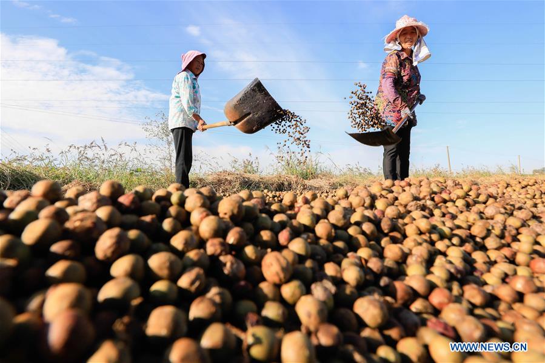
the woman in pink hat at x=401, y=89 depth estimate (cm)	347
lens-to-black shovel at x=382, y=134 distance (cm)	322
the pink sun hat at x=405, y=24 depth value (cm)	341
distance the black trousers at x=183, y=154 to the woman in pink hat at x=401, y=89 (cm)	212
